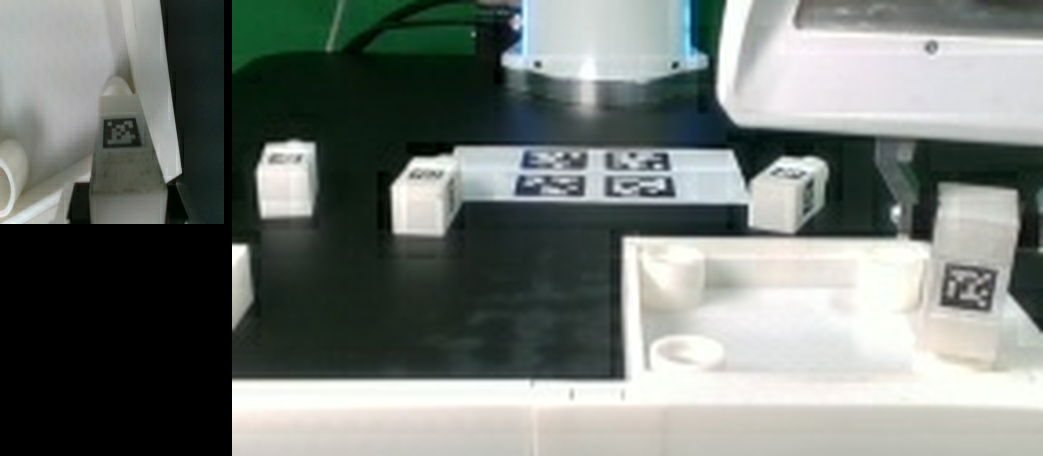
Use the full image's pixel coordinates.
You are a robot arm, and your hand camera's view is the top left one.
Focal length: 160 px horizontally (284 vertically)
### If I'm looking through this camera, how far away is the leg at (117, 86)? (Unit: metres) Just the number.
0.138

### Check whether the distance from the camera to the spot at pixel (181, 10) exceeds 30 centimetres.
nope

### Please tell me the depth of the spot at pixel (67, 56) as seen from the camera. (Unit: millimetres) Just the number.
150

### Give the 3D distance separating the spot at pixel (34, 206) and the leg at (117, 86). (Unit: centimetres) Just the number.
9.5

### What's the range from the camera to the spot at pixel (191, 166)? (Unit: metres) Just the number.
0.168

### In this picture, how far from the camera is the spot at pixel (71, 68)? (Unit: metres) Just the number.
0.151

